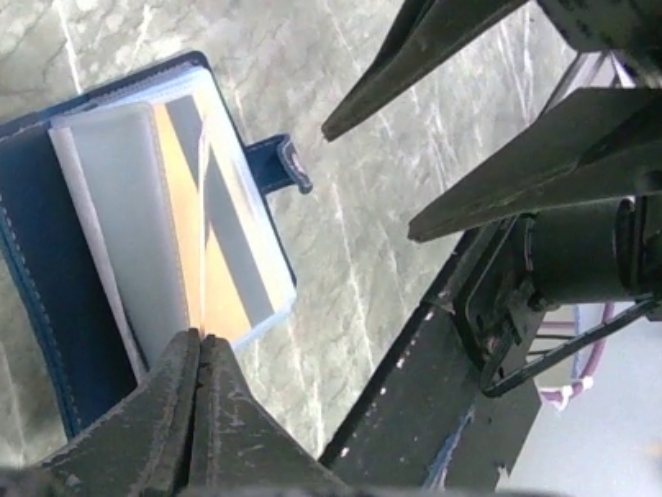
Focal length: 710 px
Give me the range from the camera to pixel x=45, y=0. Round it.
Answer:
It's about 22 cm away.
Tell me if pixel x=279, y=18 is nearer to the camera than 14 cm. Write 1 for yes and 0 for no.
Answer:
0
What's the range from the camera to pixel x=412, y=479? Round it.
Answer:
Approximately 36 cm.
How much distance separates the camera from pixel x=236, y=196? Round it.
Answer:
The camera is 26 cm from pixel x=236, y=196.
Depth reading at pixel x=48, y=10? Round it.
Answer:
22 cm from the camera.
